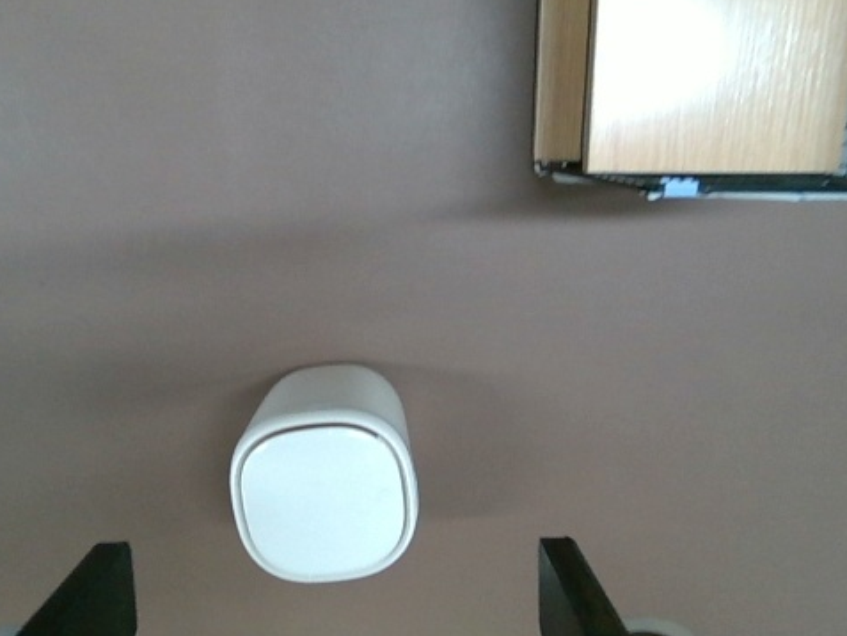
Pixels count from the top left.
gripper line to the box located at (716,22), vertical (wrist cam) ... Up: 18.4 cm
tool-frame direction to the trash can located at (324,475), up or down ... Down
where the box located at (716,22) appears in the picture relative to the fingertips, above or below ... Above
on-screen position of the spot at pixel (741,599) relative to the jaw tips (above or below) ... Below
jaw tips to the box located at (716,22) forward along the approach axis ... 27.7 cm
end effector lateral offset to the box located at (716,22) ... Right: 20.5 cm
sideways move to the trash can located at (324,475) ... Left: 3.6 cm
